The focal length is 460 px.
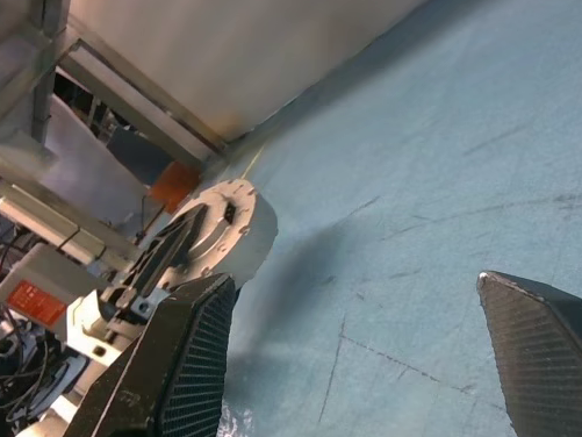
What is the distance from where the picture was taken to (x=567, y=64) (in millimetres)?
251

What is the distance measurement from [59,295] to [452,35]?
0.62 metres

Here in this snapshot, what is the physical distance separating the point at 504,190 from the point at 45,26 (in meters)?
0.78

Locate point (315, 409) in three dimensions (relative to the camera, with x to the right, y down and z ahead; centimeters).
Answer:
(1.3, 9.8, 22.9)

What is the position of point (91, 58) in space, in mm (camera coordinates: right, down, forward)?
(-388, -310, 911)

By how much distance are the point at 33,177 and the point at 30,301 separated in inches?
10.08

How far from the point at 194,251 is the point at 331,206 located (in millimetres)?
120

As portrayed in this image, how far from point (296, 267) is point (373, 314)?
0.363 feet

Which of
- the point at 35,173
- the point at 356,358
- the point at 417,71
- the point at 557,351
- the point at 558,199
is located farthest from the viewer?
the point at 35,173

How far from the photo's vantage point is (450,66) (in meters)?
0.37

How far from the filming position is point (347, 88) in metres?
0.54

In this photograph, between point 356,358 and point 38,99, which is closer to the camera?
point 356,358

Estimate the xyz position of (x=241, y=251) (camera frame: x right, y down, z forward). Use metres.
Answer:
(-0.032, 0.022, 0.298)

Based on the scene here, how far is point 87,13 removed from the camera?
856 millimetres

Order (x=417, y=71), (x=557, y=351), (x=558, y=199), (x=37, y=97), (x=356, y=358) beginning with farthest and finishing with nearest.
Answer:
(x=37, y=97) → (x=417, y=71) → (x=356, y=358) → (x=558, y=199) → (x=557, y=351)

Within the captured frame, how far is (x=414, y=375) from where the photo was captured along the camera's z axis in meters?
0.19

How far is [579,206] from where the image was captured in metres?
0.18

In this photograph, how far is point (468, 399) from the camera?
166 millimetres

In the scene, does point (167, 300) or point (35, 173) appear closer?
point (167, 300)

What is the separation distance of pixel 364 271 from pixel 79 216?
2.418ft

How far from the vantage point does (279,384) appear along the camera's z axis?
26.8 centimetres

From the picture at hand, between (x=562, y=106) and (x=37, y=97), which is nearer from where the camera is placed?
(x=562, y=106)

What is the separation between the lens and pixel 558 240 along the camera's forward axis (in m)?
0.18
